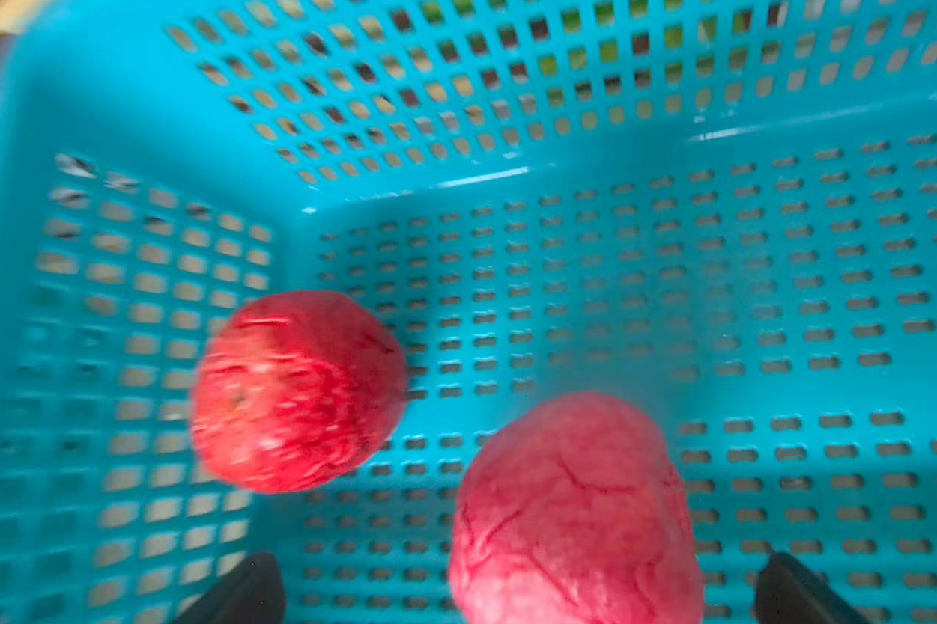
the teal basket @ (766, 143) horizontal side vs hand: right
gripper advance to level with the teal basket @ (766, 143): 5.4 inches
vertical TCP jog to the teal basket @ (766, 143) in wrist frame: 2.0 inches up
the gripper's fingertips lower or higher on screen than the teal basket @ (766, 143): lower
